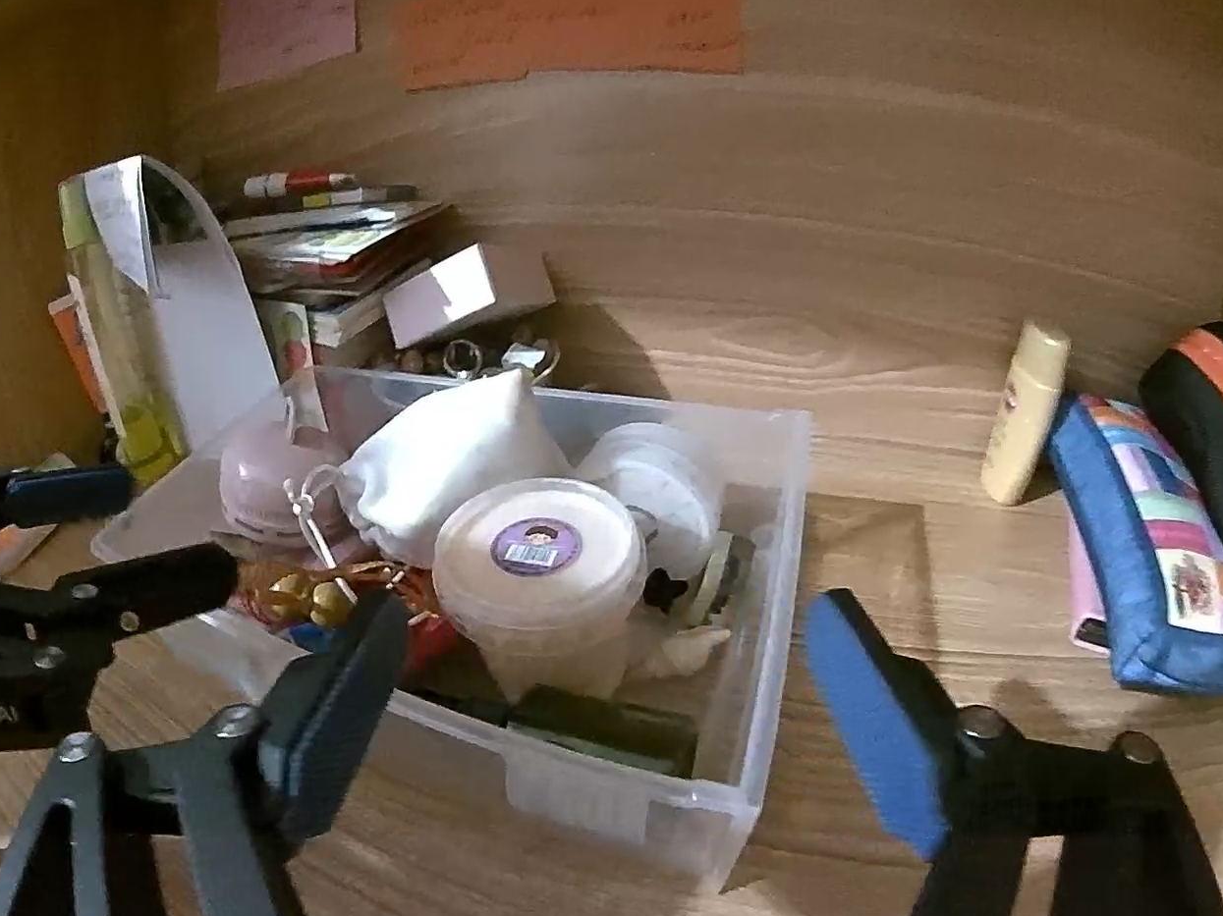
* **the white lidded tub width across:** 6.3 cm
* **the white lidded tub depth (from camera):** 18.4 cm
